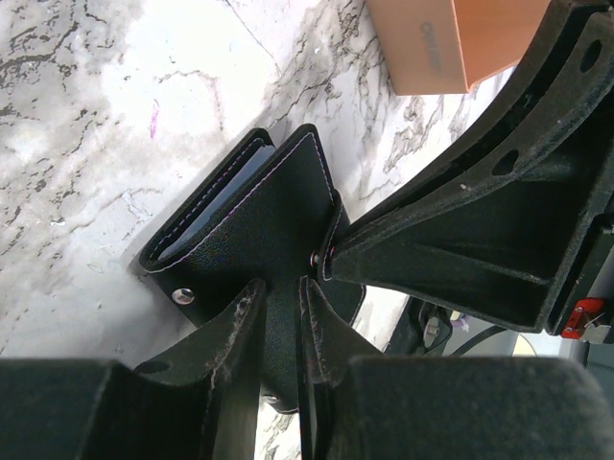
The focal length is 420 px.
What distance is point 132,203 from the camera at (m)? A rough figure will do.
0.12 metres
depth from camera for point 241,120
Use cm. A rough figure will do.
15 centimetres
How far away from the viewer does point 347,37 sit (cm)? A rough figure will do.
20 centimetres
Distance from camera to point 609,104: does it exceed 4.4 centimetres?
Yes
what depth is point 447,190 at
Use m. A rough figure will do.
0.14 metres
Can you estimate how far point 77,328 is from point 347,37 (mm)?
171 millimetres
